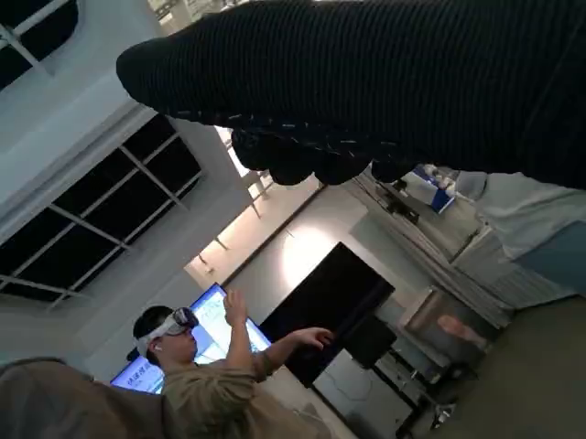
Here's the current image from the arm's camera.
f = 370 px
1. In this image, is the surface at (x=198, y=406) over 500 millimetres away from the camera?
Yep.
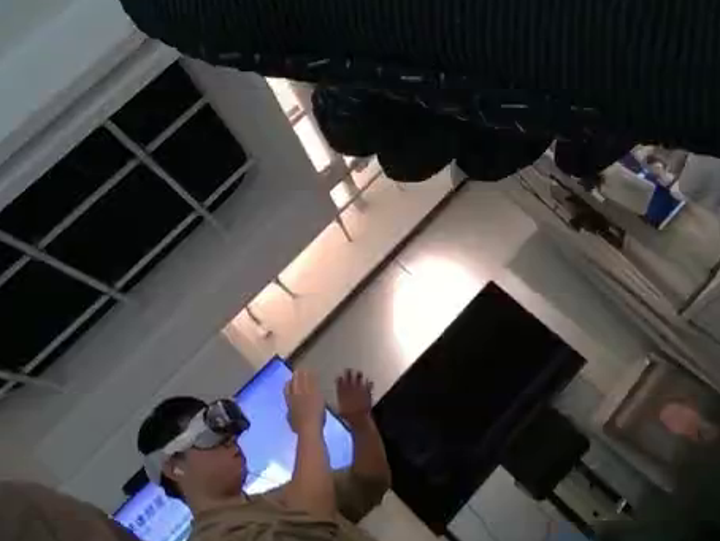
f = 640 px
2. In this image, is the glove at pixel (x=578, y=2) over 40 millimetres away from the camera?
Yep.
